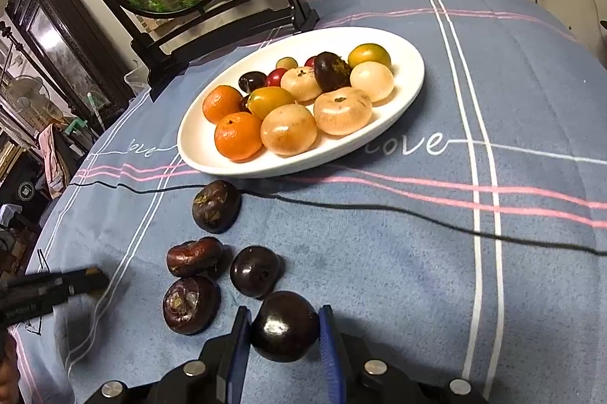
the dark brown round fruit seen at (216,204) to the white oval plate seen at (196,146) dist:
3.8 inches
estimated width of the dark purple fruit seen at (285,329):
1.1 inches
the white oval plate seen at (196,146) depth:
10.5 inches
